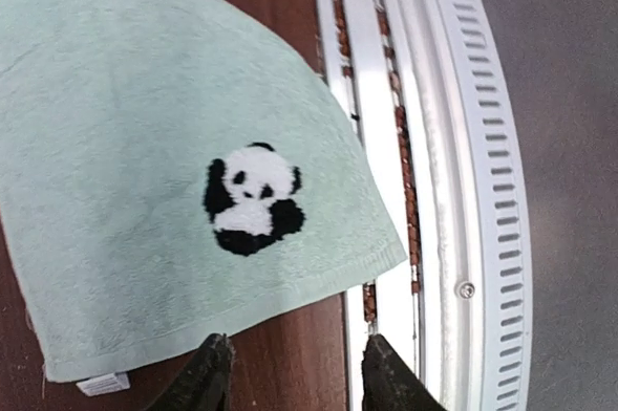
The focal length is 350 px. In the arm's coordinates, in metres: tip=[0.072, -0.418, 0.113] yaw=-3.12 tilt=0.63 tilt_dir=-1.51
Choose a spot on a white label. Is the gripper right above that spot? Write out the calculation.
White label: pixel (115, 382)
Spot straight below the gripper: (300, 299)
Error right in the picture ≈ -0.119 m
Error up in the picture ≈ -0.065 m
Picture right, in the arm's axes = (cos(yaw), sin(yaw)) = (cos(-3.12), sin(-3.12)) = (-1.000, -0.022)
Picture up, in the arm's axes = (-sin(yaw), cos(yaw)) = (0.022, -1.000)
Move = error right × picture right + error up × picture up = -0.119 × (-1.000, -0.022) + (-0.065) × (0.022, -1.000) = (0.118, 0.068) m
Goal = tip + move = (0.072, -0.418) + (0.118, 0.068) = (0.190, -0.350) m
Length of the move = √(0.118² + 0.068²) = 0.136 m
Lined up (within 0.02 m)? 0.136 ≥ 0.02, so no
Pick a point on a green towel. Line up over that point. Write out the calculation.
Green towel: pixel (188, 195)
Spot straight below the gripper: (300, 299)
Error right in the picture ≈ -0.066 m
Error up in the picture ≈ 0.059 m
Picture right, in the arm's axes = (cos(yaw), sin(yaw)) = (cos(-3.12), sin(-3.12)) = (-1.000, -0.022)
Picture up, in the arm's axes = (-sin(yaw), cos(yaw)) = (0.022, -1.000)
Move = error right × picture right + error up × picture up = -0.066 × (-1.000, -0.022) + 0.059 × (0.022, -1.000) = (0.067, -0.058) m
Goal = tip + move = (0.072, -0.418) + (0.067, -0.058) = (0.139, -0.476) m
Length of the move = √(0.067² + (-0.058)²) = 0.089 m
Lined up before moving (within 0.02 m)? 0.089 ≥ 0.02, so no
